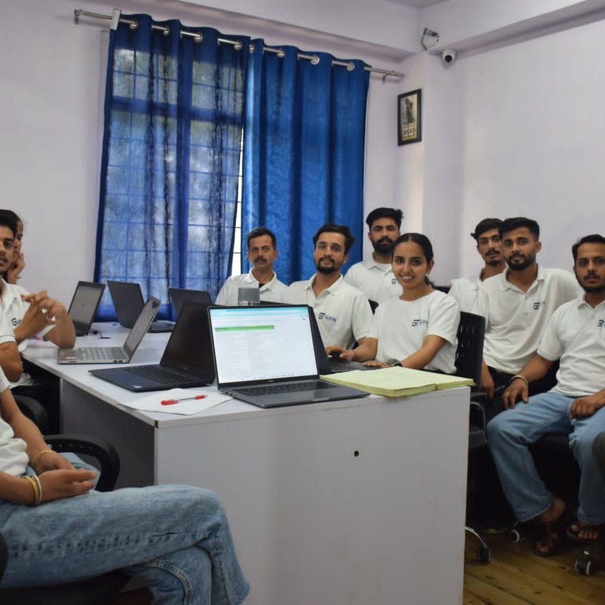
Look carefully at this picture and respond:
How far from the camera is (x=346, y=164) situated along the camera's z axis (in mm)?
4980

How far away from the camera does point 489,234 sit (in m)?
4.02

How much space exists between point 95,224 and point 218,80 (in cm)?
124

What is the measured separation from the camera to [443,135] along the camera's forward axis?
5141 millimetres

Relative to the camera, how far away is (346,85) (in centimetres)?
498

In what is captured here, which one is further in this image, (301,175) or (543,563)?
(301,175)

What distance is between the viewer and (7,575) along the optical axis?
1.29m

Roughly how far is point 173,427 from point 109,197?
2.78 meters

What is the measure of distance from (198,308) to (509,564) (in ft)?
5.26

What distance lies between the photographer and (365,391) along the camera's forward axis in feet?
6.54

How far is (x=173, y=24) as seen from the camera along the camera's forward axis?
4191 mm

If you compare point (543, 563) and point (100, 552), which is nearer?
point (100, 552)

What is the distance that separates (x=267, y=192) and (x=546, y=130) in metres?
1.90

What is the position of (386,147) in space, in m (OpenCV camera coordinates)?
(0.67, -1.24, 5.37)

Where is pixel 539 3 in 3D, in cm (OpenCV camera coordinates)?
(150, -188, 423)

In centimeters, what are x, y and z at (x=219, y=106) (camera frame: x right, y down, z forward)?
(-54, -128, 440)

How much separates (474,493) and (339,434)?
1533 mm

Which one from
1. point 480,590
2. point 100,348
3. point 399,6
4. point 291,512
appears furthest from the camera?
point 399,6

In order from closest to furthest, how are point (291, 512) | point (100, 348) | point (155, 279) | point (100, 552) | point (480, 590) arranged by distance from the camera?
point (100, 552) < point (291, 512) < point (480, 590) < point (100, 348) < point (155, 279)

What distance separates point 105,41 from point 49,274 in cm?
148

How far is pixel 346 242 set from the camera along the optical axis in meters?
3.60

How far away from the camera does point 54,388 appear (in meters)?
2.84

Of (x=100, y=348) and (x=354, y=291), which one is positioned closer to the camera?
(x=100, y=348)
